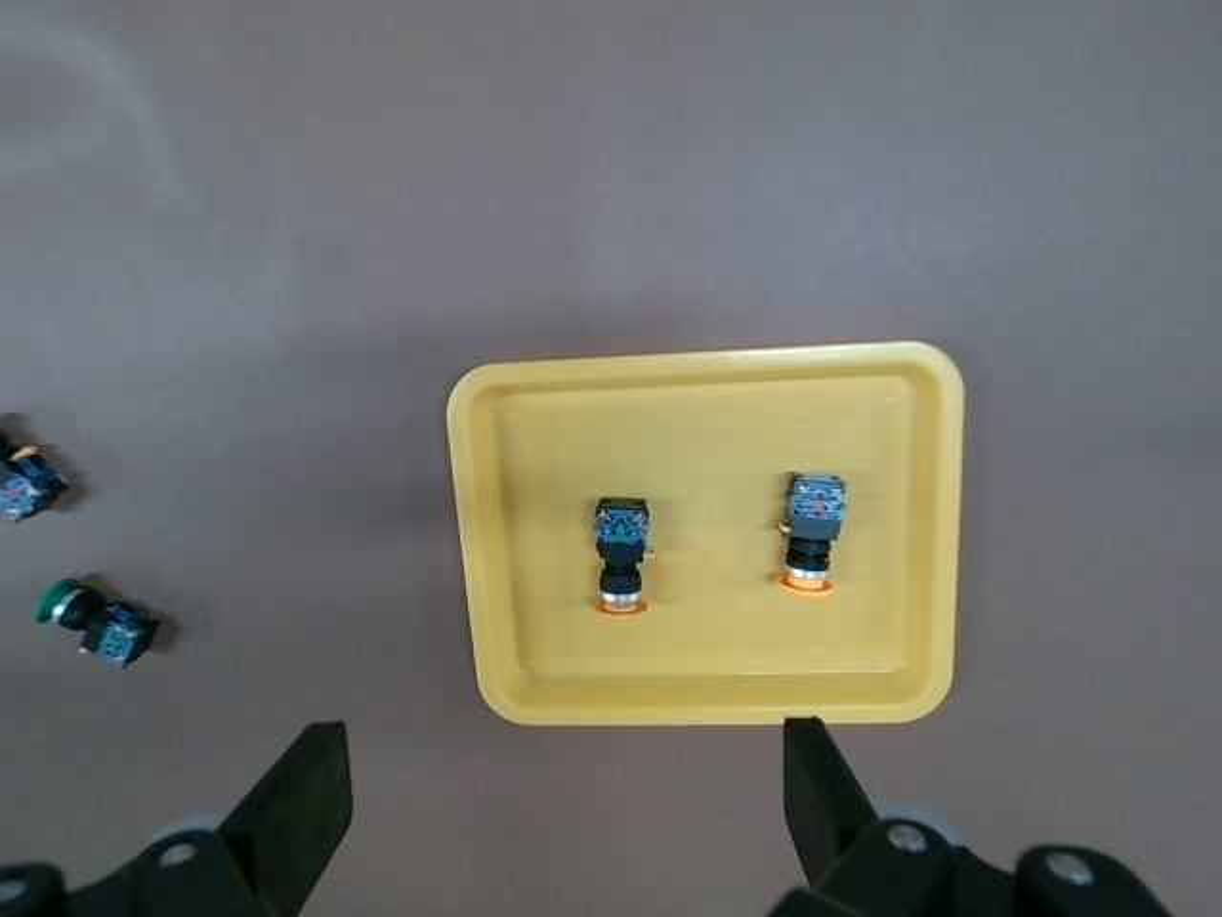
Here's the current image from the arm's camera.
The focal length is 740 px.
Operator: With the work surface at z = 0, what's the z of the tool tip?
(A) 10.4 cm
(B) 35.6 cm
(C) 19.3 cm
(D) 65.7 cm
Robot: B
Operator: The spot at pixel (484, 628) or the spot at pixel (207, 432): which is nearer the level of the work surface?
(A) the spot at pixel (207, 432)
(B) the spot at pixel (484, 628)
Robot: A
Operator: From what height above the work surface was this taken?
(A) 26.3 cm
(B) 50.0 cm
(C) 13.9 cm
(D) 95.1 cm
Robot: B
